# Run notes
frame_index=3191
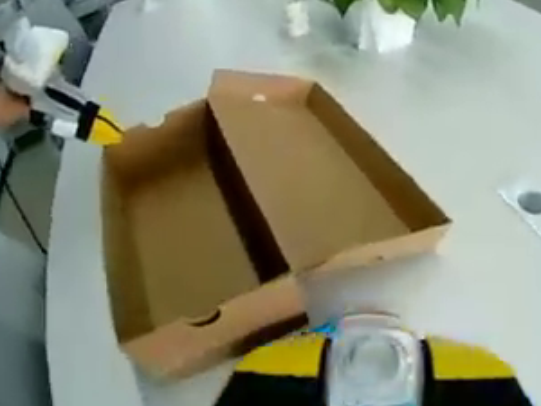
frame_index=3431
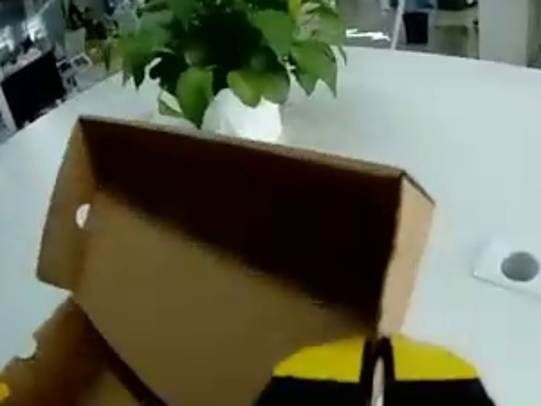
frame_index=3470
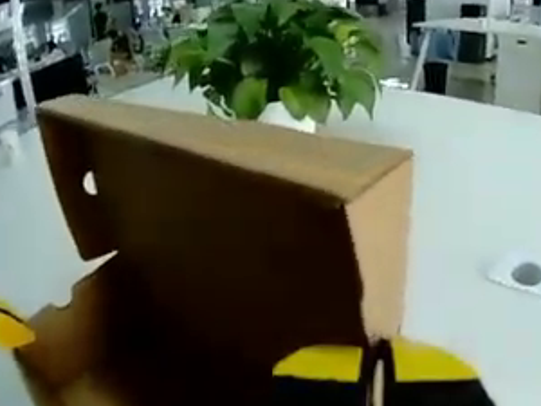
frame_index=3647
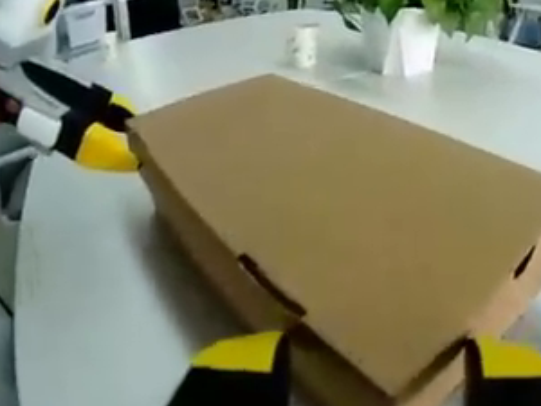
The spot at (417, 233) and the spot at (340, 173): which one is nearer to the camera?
spot at (417, 233)
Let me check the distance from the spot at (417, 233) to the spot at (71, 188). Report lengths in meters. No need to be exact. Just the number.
0.40
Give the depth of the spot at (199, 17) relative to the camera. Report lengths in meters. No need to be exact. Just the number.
4.70
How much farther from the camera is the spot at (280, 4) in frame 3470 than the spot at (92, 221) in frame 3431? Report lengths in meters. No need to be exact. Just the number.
0.21
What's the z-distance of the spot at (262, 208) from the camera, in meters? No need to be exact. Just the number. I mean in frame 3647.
0.16
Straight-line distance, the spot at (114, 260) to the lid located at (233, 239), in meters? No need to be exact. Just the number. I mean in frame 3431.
0.13
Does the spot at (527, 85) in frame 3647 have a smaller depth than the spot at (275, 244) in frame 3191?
No
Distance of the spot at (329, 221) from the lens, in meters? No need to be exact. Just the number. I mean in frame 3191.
0.35
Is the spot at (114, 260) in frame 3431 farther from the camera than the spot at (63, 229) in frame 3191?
No
